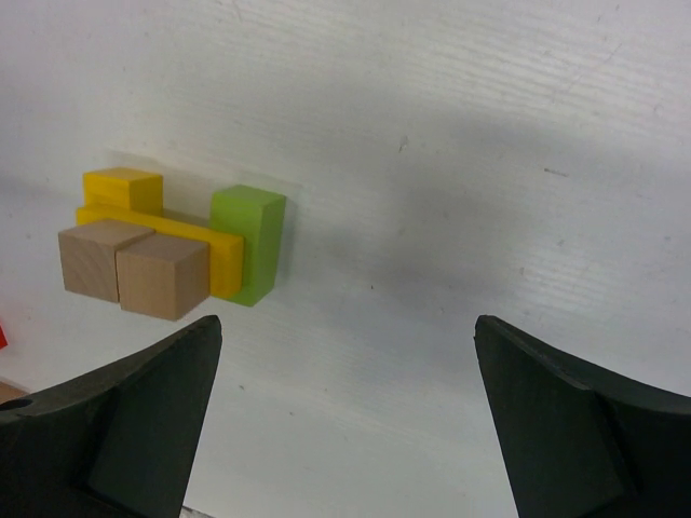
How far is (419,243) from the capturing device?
0.190m

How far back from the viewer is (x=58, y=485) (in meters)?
0.067

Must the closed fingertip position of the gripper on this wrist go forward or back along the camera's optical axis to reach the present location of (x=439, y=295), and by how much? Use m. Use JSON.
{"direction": "forward", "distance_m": 0.046}

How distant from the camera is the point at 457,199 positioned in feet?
0.589

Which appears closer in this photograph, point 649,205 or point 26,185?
point 649,205

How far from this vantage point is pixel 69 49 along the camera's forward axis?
0.197 m

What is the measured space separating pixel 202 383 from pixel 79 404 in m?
0.057

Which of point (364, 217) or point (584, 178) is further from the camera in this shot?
point (364, 217)

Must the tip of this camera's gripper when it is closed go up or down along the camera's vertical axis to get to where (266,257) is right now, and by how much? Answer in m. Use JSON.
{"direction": "up", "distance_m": 0.022}

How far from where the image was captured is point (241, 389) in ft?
0.785

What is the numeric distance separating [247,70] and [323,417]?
177 millimetres

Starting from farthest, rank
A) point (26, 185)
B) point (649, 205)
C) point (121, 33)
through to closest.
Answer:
1. point (26, 185)
2. point (121, 33)
3. point (649, 205)

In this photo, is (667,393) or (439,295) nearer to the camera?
(667,393)

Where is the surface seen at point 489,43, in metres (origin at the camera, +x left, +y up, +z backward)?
(-0.051, 0.084, -0.159)

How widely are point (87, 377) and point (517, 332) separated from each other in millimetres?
109

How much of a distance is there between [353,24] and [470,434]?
197 millimetres

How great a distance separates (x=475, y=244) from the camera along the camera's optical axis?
18.4 centimetres

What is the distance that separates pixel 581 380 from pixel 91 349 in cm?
25.9

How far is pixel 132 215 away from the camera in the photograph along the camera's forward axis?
0.610ft

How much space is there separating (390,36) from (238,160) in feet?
0.280

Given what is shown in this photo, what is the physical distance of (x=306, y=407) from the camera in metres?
0.233

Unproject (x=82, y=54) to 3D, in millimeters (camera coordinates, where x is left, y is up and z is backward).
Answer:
(127, 99, -197)

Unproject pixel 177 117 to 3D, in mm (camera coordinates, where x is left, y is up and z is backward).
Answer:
(82, 69, -196)

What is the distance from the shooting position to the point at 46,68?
20.2cm

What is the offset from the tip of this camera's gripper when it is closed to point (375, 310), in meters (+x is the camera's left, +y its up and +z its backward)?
(-0.011, -0.003, -0.055)

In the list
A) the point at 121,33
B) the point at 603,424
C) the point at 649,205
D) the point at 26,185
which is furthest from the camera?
the point at 26,185

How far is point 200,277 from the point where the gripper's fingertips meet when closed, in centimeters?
6.4
